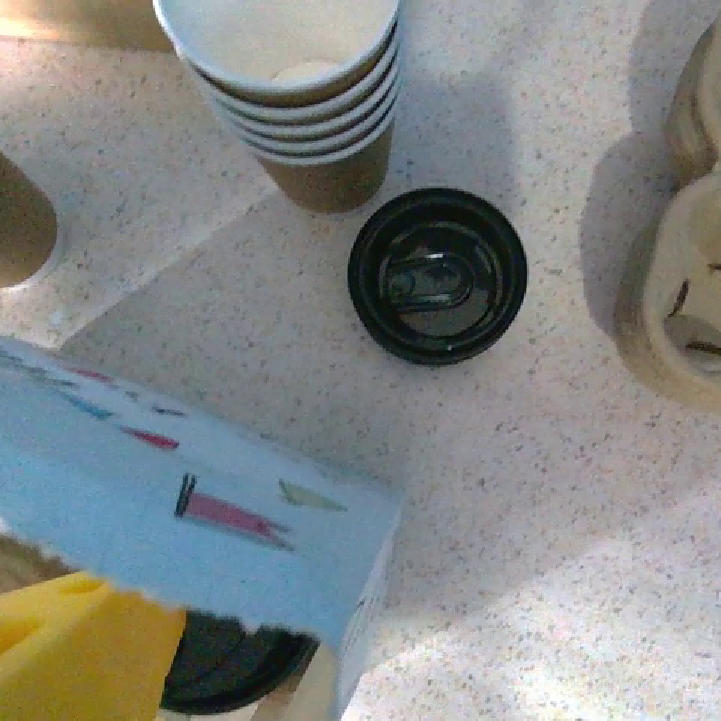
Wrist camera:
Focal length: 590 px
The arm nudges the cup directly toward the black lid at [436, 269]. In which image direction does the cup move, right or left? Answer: right
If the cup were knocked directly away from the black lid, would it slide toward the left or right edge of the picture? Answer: left
